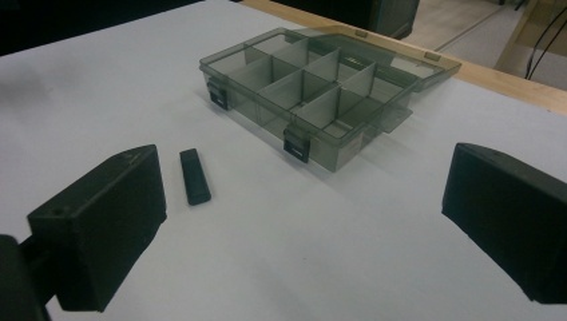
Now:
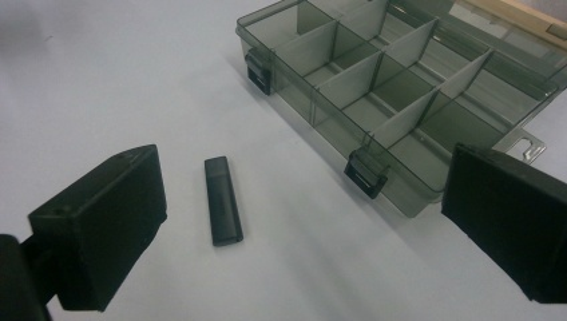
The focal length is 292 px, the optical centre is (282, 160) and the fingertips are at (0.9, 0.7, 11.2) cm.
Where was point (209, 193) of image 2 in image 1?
[184, 173]
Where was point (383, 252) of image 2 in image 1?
[315, 194]
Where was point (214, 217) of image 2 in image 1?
[188, 185]
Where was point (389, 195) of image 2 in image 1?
[316, 158]
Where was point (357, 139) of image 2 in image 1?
[286, 119]
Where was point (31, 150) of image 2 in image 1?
[37, 163]
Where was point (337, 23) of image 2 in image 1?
[271, 57]
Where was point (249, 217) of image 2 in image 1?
[215, 185]
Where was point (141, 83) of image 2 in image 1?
[127, 112]
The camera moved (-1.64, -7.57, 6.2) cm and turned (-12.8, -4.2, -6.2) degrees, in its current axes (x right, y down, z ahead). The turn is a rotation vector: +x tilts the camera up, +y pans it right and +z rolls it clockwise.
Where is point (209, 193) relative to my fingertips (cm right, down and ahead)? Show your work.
In image 1: (184, 173)
Lens distortion: small
Without the rotation = (184, 173) rotated by (12.8, 4.2, 6.2) degrees = (208, 98)
Parallax in y = 98 − 193 = -95 px
Pixels from centre = 98 − 160 = -62 px
Depth = (focal length × move down − pixels from centre × move ahead) / parallax = (292 × (-7.57) − (-62) × 6.2) / (-95) = (-2210.44 − (-384.4)) / (-95) = -1826.04 / (-95) = 19.2 cm
Right of the camera = (x − centre x) × depth / focal length = (209 − 282) × 19.2 / 292 = -4.8 cm
Down from the camera = (y − centre y) × depth / focal length = (193 − 160) × 19.2 / 292 = 2.2 cm
From the fingertips = (right, down, depth) − fingertips = (-4.8, 2.2, 19.2) − (0.9, 0.7, 11.2) = (-5.7, 1.5, 8.0) cm
Would the fingertips close on that exact spot? no
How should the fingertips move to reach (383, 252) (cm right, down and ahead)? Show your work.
In image 1: (315, 194)
Lens distortion: small
Without the rotation = (315, 194) rotated by (12.8, 4.2, 6.2) degrees = (336, 133)
Parallax in y = 133 − 252 = -119 px
Pixels from centre = 133 − 160 = -27 px
Depth = (focal length × move down − pixels from centre × move ahead) / parallax = (292 × (-7.57) − (-27) × 6.2) / (-119) = (-2210.44 − (-167.4)) / (-119) = -2043.04 / (-119) = 17.2 cm
Right of the camera = (x − centre x) × depth / focal length = (383 − 282) × 17.2 / 292 = 5.9 cm
Down from the camera = (y − centre y) × depth / focal length = (252 − 160) × 17.2 / 292 = 5.4 cm
From the fingertips = (right, down, depth) − fingertips = (5.9, 5.4, 17.2) − (0.9, 0.7, 11.2) = (5.0, 4.7, 6.0) cm
Would the fingertips close on that exact spot? no
